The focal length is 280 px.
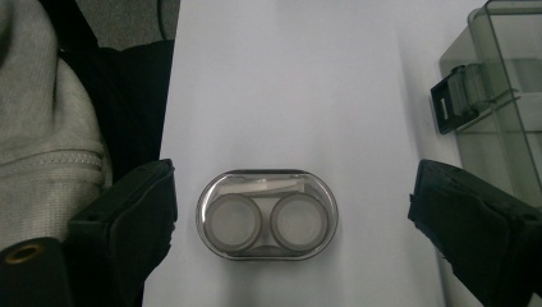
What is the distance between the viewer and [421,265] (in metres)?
0.134

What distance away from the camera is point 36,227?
15.3 cm

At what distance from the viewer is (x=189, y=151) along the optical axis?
0.505 feet

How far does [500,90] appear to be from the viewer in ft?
0.385

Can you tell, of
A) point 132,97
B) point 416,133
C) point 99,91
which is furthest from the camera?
point 132,97

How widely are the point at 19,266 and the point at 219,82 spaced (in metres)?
0.132

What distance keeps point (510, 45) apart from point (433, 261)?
12.6cm

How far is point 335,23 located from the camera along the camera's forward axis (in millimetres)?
178

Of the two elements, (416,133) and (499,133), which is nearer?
(499,133)

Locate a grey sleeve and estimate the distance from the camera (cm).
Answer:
[38, 128], 18.2 cm

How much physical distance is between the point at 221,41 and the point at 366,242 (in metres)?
0.144

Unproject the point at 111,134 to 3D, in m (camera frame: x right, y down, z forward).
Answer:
(-0.135, -0.016, 0.235)

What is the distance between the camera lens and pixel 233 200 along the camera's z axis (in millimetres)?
127

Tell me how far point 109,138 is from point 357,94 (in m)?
0.200

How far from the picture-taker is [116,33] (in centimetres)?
93.9

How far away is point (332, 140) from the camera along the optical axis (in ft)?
0.506

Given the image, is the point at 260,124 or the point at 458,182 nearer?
the point at 458,182

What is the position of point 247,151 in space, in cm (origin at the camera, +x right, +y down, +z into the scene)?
(-1.3, -0.1, 15.3)
